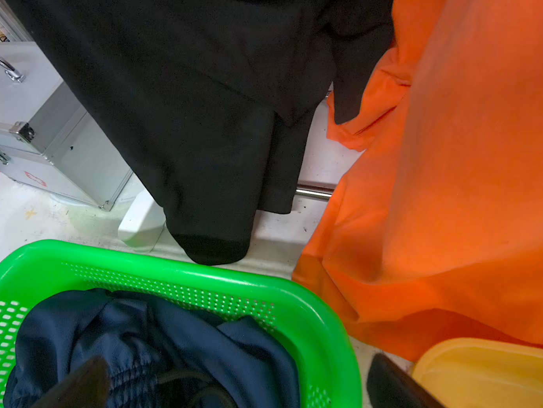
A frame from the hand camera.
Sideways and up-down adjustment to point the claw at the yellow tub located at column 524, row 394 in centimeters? 23.7 cm right; 13.1 cm down
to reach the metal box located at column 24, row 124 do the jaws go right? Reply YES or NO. NO
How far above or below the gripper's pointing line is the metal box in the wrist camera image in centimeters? 4.1 cm up
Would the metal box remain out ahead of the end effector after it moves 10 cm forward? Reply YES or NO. YES
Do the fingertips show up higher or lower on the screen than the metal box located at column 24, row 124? lower
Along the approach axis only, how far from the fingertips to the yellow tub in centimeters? 7.3 cm
